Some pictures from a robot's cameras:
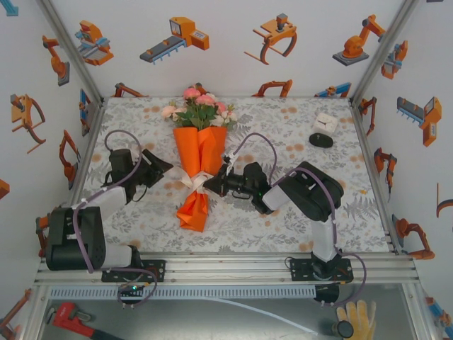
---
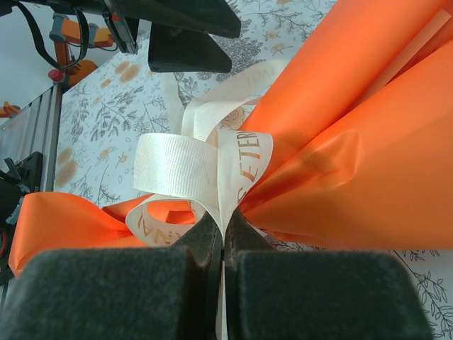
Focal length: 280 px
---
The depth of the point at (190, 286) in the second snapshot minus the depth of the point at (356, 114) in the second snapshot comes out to -0.096 m.
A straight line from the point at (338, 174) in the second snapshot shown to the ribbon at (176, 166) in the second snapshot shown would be 0.076 m long.
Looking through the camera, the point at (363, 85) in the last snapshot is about 0.142 m away.
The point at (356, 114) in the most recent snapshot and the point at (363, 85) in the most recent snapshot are 0.018 m apart.
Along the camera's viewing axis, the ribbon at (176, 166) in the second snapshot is 0.107 m out.
